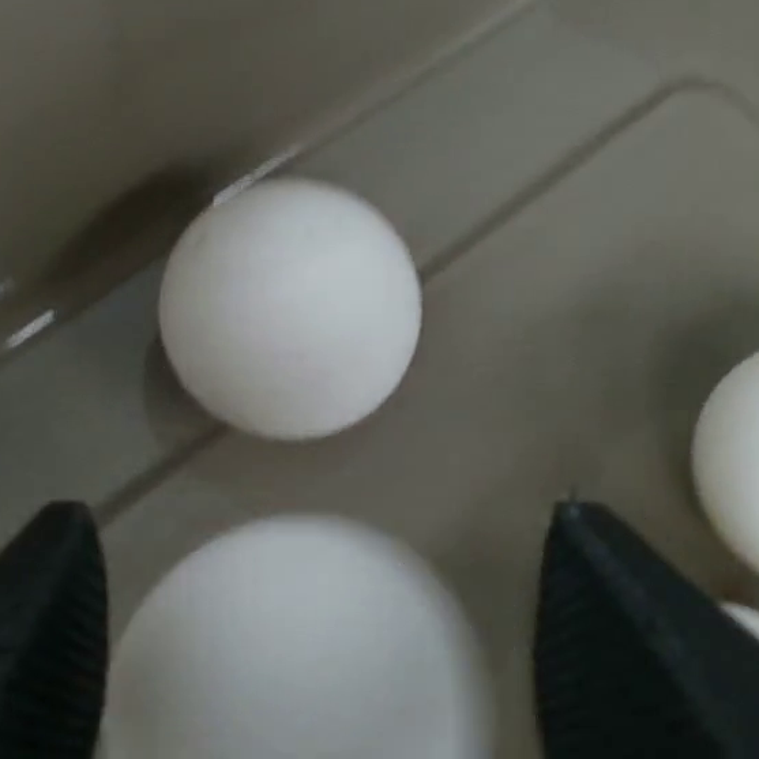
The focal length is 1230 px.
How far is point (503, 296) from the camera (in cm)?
22.1
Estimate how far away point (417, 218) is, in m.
0.23
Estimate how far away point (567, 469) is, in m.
0.21
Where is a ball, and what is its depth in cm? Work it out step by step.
Location: (292, 290)
Edges: (173, 370), (407, 253)
Apparent size = sqrt((407 - 173)^2 + (370 - 253)^2) = 262 px
Physical size: about 4.0 cm
Depth = focal length * physical size / apparent size = 1230 * 4.0 / 262 = 18.8 cm
